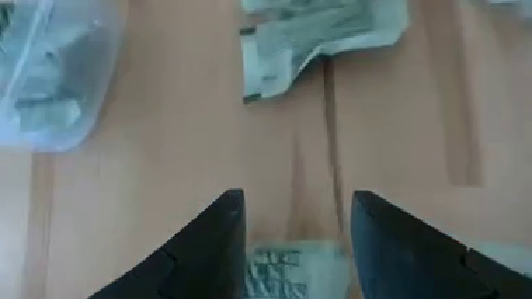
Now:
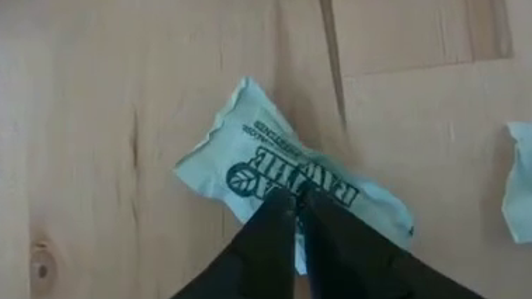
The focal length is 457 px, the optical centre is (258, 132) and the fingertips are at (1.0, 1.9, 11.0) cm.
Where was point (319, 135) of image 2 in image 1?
[323, 243]
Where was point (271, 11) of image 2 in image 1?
[291, 143]
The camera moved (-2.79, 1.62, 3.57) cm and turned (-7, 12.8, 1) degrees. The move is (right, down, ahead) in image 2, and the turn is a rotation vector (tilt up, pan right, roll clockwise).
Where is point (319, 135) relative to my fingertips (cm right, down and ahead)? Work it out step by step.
Same point in image 1: (323, 243)
Lens distortion: small
Without the rotation = (323, 243) rotated by (7, -12.8, -1) degrees = (221, 184)
Disparity in x = 221 - 319 = -98 px
Pixels from centre = 221 - 258 = -37 px
Depth = (focal length · move right - pixels from centre · move ahead) / disparity = (457 · (-2.79) - (-37) · 3.57) / (-98) = (-1275.03 - (-132.09)) / (-98) = -1142.94 / (-98) = 11.7 cm
Right of the camera = (x - centre x) · depth / focal length = (319 - 258) · 11.7 / 457 = 1.6 cm
Down from the camera = (y - centre y) · depth / focal length = (135 - 132) · 11.7 / 457 = 0.1 cm
From the fingertips = (right, down, depth) - fingertips = (1.6, 0.1, 11.7) - (1.0, 1.9, 11.0) = (0.6, -1.8, 0.7) cm
Would the fingertips close on that exact spot? maybe
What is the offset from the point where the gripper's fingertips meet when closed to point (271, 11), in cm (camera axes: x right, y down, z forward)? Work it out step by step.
Same point in image 1: (291, 143)
Lens distortion: small
Without the rotation = (291, 143) rotated by (7, -12.8, -1) degrees = (188, 87)
Disparity in x = 188 - 271 = -83 px
Pixels from centre = 188 - 258 = -70 px
Depth = (focal length · move right - pixels from centre · move ahead) / disparity = (457 · (-2.79) - (-70) · 3.57) / (-83) = (-1275.03 - (-249.9)) / (-83) = -1025.13 / (-83) = 12.4 cm
Right of the camera = (x - centre x) · depth / focal length = (271 - 258) · 12.4 / 457 = 0.4 cm
Down from the camera = (y - centre y) · depth / focal length = (11 - 132) · 12.4 / 457 = -3.3 cm
From the fingertips = (right, down, depth) - fingertips = (0.4, -3.3, 12.4) - (1.0, 1.9, 11.0) = (-0.6, -5.2, 1.4) cm
Would the fingertips close on that exact spot? no
